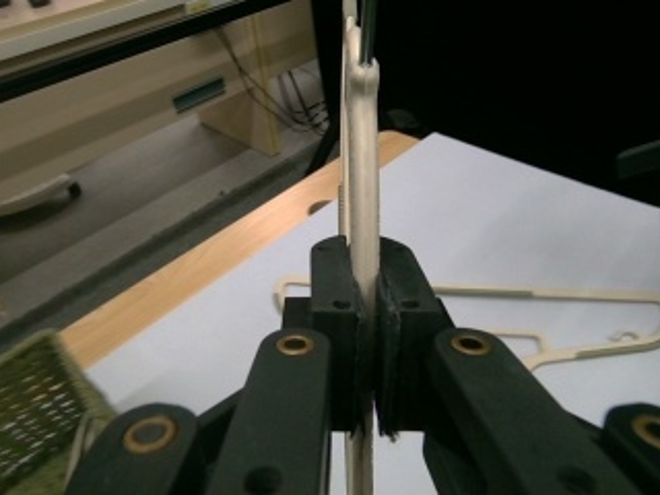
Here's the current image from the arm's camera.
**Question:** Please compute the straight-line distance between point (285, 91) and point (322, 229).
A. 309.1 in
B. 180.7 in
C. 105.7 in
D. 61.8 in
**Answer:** D

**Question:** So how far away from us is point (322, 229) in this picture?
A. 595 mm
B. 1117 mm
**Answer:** A

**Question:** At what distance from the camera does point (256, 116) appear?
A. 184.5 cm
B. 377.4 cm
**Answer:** A

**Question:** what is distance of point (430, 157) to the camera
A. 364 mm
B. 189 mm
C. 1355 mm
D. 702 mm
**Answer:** D

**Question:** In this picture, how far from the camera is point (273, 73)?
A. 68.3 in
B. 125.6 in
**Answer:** A

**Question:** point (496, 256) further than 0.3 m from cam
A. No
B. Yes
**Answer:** B

